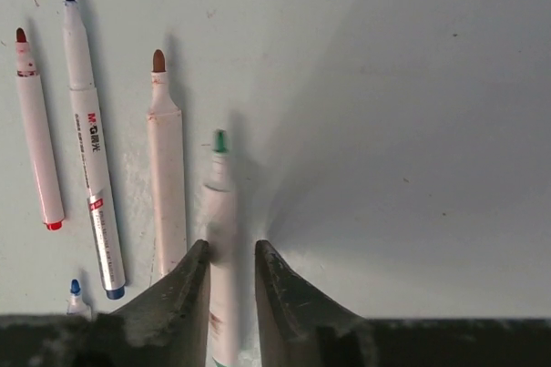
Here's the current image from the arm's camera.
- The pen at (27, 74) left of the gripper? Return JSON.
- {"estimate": true}
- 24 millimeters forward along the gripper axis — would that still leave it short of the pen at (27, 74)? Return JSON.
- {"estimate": true}
